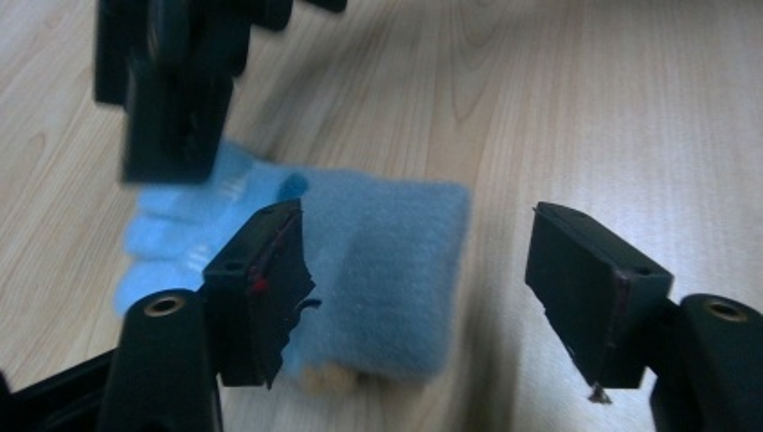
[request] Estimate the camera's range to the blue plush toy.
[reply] 123 mm
